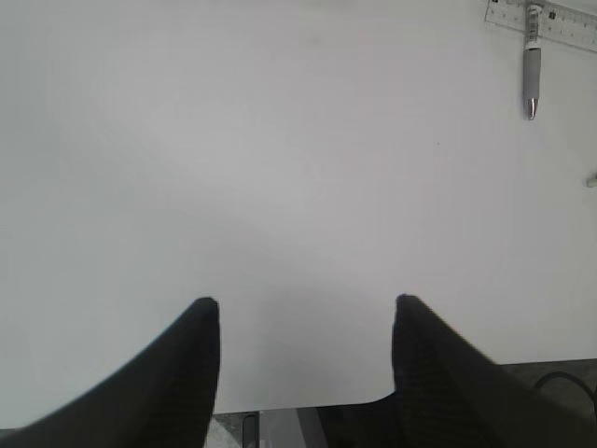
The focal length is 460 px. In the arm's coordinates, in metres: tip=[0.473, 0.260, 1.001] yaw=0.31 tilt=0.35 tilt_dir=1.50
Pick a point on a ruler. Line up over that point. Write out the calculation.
Ruler: at (564, 25)
Where the gripper would land: (261, 236)
Error right in the picture: about 0.244 m
Error up in the picture: about 0.171 m
Picture right, in the arm's axes = (cos(yaw), sin(yaw)) = (cos(0.31), sin(0.31)) = (0.952, 0.305)
Picture up, in the arm's axes = (-sin(yaw), cos(yaw)) = (-0.305, 0.952)
Move = error right * picture right + error up * picture up = 0.244 * (0.952, 0.305) + 0.171 * (-0.305, 0.952) = (0.180, 0.237) m
Target = tip + move = (0.473, 0.260) + (0.180, 0.237) = (0.653, 0.497) m
Length of the move = sqrt(0.180^2 + 0.237^2) = 0.298 m
Lined up before the move (within 0.02 m)? 0.298 >= 0.02, so no
